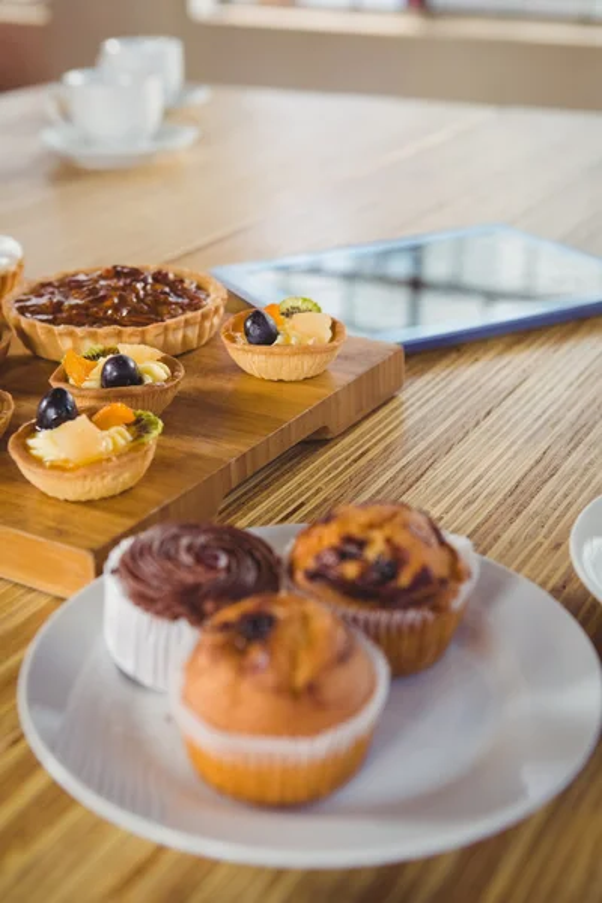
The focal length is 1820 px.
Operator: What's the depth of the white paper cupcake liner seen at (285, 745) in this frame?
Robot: ~62.6 centimetres.
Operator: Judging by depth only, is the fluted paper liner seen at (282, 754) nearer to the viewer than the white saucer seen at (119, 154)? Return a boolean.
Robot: True
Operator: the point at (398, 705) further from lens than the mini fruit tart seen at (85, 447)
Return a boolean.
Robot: False
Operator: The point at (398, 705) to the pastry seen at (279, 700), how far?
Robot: ~8.7 centimetres.
